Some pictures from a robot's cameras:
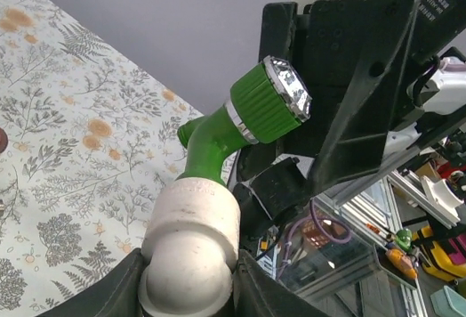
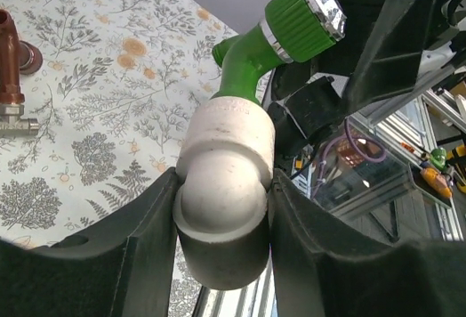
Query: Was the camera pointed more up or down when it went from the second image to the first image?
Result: up
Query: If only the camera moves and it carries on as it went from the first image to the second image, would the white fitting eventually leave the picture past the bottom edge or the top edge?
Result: the top edge
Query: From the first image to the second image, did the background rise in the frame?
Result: yes
